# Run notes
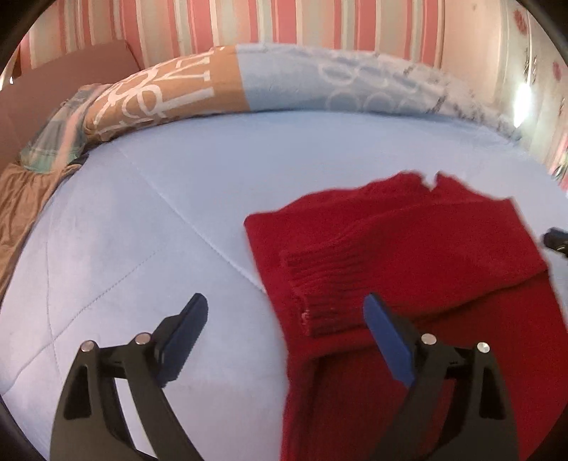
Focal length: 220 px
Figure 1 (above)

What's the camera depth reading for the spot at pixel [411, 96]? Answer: The camera is 0.440 meters from the spot at pixel [411, 96].
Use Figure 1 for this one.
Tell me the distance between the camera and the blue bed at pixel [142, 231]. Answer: It's about 0.233 meters away.
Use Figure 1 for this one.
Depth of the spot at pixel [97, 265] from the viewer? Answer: It's 0.197 meters away.
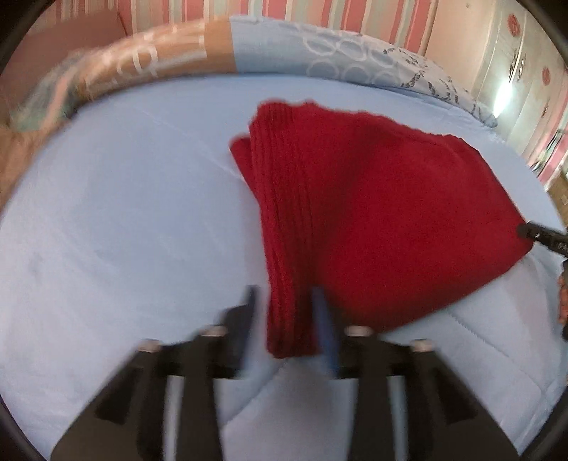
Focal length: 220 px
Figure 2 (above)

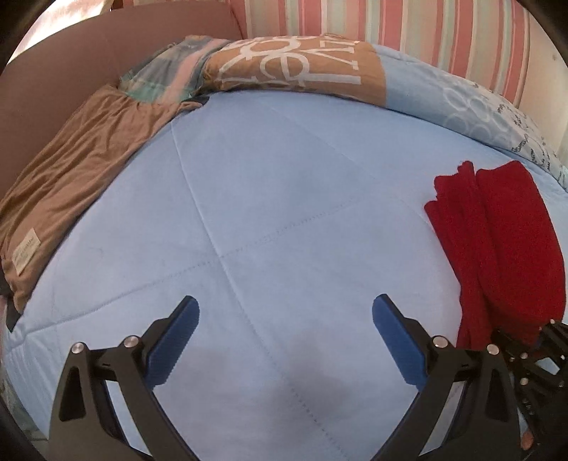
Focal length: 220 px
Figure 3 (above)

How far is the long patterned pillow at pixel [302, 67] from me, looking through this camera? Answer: Estimated at 0.491 meters.
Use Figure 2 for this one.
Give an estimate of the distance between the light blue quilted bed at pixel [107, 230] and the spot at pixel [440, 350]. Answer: About 0.320 meters.
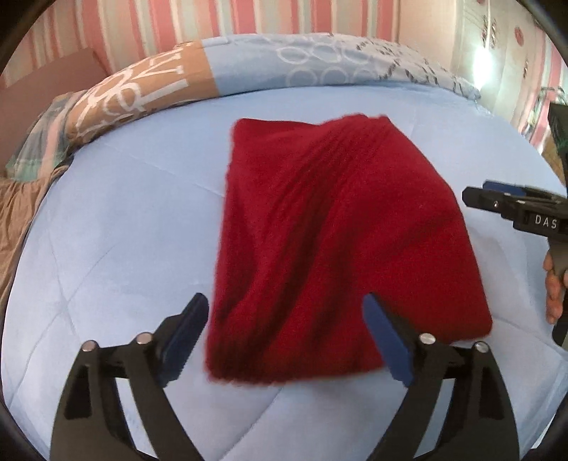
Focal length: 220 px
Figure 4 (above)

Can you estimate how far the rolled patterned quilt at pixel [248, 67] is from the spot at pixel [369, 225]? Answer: That's roughly 0.572 meters.
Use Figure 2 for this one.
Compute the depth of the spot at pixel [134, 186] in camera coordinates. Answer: 0.201 meters from the camera.
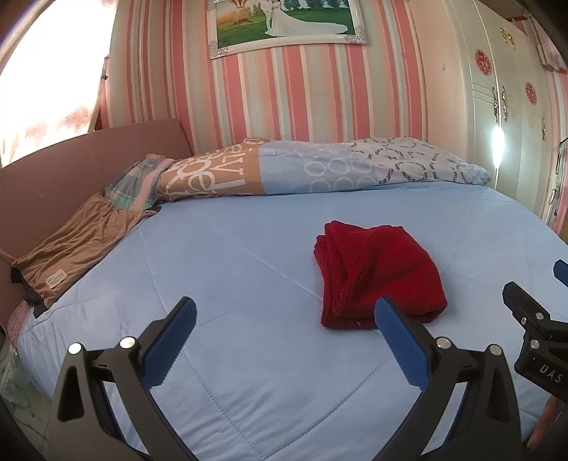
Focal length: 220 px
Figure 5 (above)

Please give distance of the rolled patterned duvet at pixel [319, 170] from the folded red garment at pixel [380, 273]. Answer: Roughly 0.643 meters in a straight line.
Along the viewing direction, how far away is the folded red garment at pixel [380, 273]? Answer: Roughly 0.347 meters from the viewpoint.
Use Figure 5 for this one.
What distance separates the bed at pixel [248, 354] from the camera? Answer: Maybe 0.288 meters.
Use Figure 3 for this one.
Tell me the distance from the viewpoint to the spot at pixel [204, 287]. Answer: Its depth is about 0.198 meters.
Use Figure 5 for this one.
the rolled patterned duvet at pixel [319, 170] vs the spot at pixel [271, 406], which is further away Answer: The rolled patterned duvet at pixel [319, 170] is farther.
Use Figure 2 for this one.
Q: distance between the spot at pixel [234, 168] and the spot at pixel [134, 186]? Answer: Straight line: 0.119 meters.
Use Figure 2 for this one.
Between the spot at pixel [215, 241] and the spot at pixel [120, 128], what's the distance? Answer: roughly 0.343 meters
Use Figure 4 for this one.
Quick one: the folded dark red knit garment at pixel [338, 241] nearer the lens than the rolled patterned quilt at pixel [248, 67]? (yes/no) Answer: yes
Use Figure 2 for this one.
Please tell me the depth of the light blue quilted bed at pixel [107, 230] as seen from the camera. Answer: Roughly 0.164 meters from the viewpoint.
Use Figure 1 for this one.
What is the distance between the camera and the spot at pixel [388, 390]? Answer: Looks like 0.109 meters.
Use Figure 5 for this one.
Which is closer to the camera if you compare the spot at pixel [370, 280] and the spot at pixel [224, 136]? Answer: The spot at pixel [370, 280], I think.
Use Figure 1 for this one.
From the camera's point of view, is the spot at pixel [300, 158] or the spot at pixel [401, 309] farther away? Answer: The spot at pixel [300, 158], by depth.
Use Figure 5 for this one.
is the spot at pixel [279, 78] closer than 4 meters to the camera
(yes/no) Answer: yes
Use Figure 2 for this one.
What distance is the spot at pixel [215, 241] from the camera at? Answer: 0.171 meters.
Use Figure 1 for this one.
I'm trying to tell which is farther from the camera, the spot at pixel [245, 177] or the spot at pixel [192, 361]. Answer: The spot at pixel [245, 177], by depth.
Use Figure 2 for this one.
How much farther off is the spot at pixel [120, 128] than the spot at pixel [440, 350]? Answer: Depth difference is 0.162 meters.
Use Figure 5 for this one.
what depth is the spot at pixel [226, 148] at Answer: Roughly 1.583 meters from the viewpoint.
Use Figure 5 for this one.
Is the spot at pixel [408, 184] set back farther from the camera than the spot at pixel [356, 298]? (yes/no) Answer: yes
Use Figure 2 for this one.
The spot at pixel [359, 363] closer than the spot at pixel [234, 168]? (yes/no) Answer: yes
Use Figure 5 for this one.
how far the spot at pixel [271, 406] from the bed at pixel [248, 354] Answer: My estimate is 0.093 meters.
